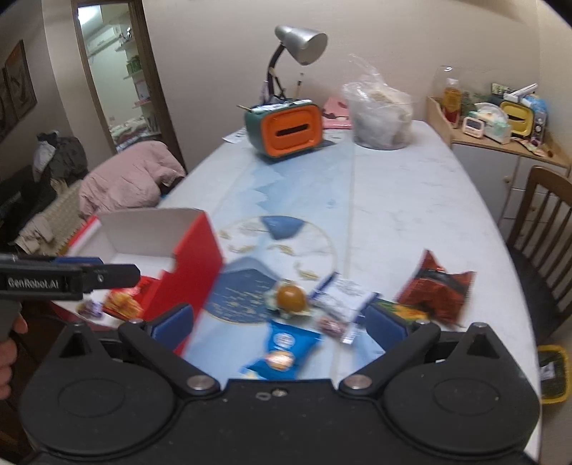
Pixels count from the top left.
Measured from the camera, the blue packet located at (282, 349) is 283 millimeters away.
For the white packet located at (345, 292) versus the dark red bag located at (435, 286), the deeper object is the white packet.
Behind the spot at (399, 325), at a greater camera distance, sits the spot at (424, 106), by 793 millimeters.
